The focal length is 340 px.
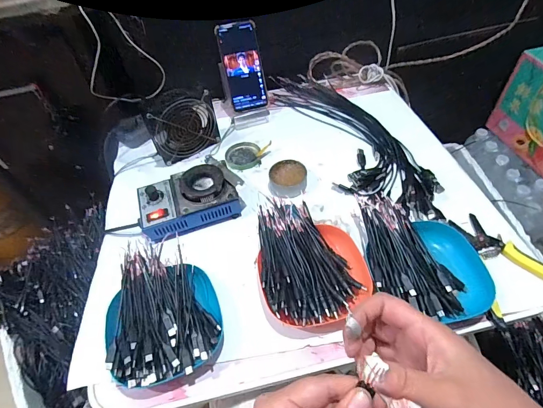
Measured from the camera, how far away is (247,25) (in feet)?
2.14

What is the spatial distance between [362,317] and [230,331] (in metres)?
0.22

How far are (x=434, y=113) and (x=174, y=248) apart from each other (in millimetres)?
950

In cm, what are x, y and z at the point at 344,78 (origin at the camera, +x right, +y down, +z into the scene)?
(16.4, -28.0, 75.6)

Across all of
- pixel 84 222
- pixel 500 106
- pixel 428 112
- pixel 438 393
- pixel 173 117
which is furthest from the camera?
pixel 428 112

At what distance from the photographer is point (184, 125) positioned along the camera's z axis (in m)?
0.60

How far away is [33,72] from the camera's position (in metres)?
0.63

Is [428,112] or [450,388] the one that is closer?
[450,388]

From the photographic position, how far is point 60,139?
70.5 cm

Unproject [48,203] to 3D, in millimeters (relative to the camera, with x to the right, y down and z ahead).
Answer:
(-543, -2, 825)

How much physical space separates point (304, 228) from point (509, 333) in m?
0.45

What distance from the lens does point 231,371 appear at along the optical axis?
39.8 cm

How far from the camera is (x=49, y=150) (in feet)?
2.32

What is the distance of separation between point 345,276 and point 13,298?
2.467 ft

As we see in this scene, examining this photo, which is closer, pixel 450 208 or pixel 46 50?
pixel 450 208

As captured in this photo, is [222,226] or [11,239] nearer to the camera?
[222,226]

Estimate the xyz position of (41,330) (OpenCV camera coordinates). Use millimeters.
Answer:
(-496, 273, 729)

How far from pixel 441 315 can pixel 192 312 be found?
29.9cm

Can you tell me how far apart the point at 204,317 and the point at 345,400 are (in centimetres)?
22.9

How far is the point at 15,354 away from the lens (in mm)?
720

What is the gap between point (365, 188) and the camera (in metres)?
0.55

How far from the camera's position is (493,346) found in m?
0.60

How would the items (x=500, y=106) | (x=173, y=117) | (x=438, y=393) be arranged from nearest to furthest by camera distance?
1. (x=438, y=393)
2. (x=173, y=117)
3. (x=500, y=106)
